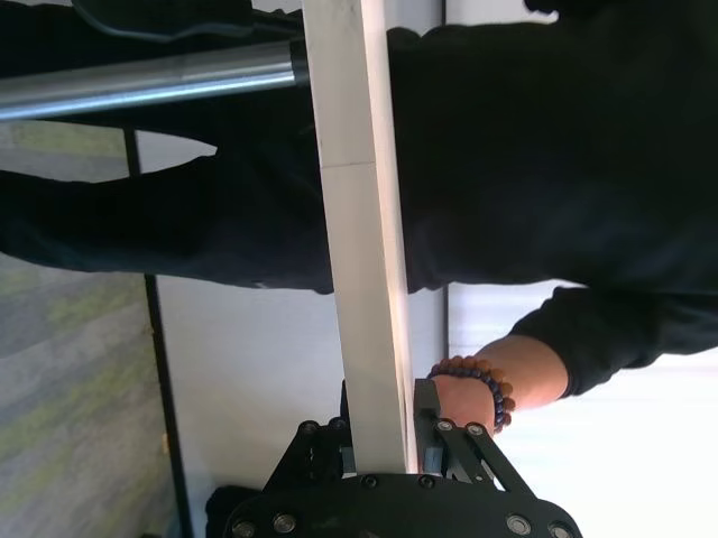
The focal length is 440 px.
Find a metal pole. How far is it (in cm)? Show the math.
Location: (258, 67)
Edge pixels: (145, 61), (150, 103)
Span in the image = sqrt((150 - 145)**2 + (103 - 61)**2) = 42 px
Real span ~ 2.8 cm
Distance = focal length * real span / span in the image = 440 * 2.8 / 42 = 29.3 cm
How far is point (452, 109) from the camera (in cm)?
51.8
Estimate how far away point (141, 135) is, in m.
1.424
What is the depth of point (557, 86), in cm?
48.8
